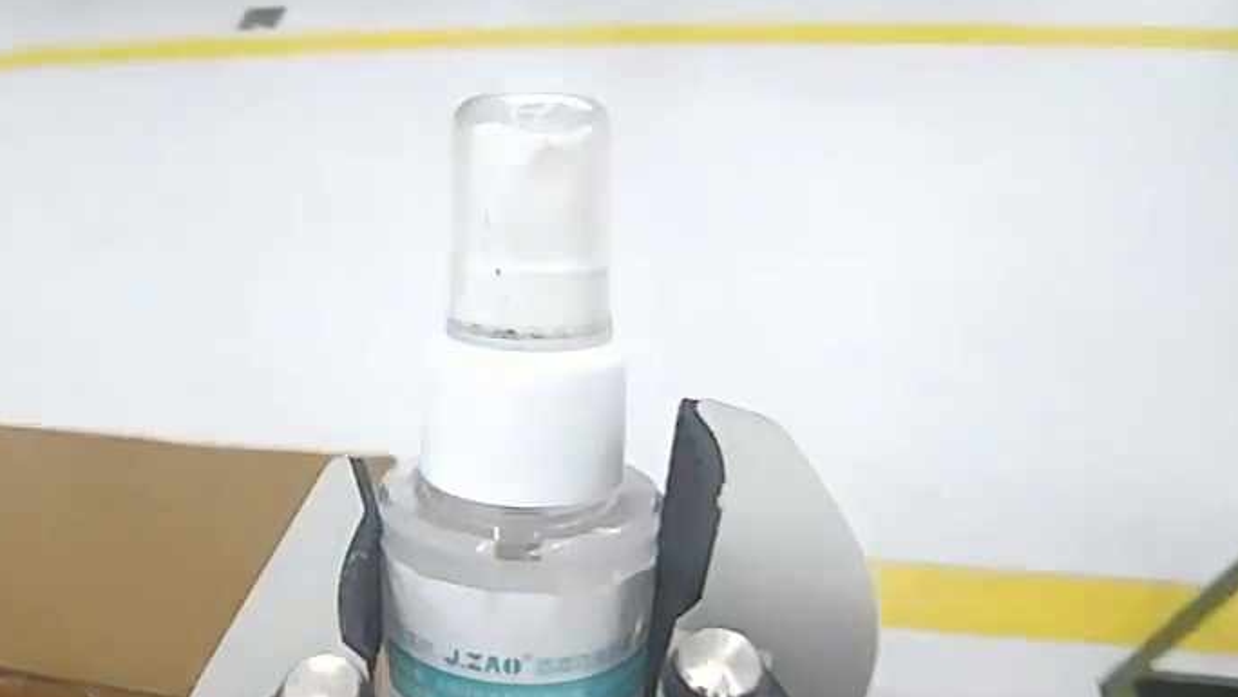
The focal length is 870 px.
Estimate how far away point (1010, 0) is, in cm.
210.6
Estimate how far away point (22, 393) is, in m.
1.630
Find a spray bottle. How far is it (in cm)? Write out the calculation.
Position in the image: (518, 529)
Edges: (386, 573), (652, 573)
Size in pixels = 652 − 386 = 266 px
Actual size ≈ 3.3 cm
Depth = focal length × actual size / size in pixels = 870 × 3.3 / 266 = 10.8 cm
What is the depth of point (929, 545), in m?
1.282
